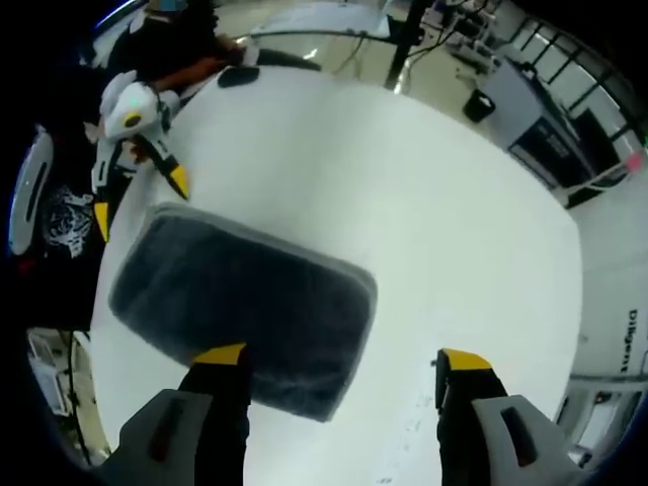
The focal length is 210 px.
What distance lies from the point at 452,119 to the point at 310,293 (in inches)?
17.97

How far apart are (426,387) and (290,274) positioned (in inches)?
9.23

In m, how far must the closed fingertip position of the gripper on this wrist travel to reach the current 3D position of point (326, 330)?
0.09

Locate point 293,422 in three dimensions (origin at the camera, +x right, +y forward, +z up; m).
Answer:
(-0.055, 0.205, -0.216)

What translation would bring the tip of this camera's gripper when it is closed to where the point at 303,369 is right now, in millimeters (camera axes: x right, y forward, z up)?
(-46, 72, -67)

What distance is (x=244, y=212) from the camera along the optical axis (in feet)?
0.85

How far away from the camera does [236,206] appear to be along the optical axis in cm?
26.1

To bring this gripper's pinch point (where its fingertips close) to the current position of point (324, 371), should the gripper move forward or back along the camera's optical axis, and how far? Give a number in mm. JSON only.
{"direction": "forward", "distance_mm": 73}

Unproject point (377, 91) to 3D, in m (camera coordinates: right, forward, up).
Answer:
(0.083, 0.347, 0.330)

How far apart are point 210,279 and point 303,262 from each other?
0.354 ft

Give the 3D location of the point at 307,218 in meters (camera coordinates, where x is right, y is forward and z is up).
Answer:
(-0.037, 0.267, 0.043)

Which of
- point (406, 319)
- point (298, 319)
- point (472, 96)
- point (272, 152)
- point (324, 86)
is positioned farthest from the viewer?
point (472, 96)

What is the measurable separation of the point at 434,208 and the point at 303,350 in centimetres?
26.2

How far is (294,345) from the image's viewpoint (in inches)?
8.03

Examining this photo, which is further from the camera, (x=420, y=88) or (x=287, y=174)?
(x=420, y=88)

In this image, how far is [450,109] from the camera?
1439 mm

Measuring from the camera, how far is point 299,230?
0.26 m

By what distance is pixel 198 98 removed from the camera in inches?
12.00

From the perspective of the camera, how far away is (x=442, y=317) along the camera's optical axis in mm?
257

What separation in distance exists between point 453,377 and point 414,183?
0.929 feet

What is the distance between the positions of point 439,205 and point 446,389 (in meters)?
0.28

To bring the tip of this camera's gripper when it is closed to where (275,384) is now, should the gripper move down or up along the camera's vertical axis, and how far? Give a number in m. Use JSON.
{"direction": "down", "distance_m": 0.087}

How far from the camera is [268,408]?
8.13 inches

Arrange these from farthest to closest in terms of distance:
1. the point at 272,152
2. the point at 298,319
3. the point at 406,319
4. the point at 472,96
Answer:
the point at 472,96, the point at 272,152, the point at 406,319, the point at 298,319

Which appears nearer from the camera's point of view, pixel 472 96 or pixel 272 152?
pixel 272 152

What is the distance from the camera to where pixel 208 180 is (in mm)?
264
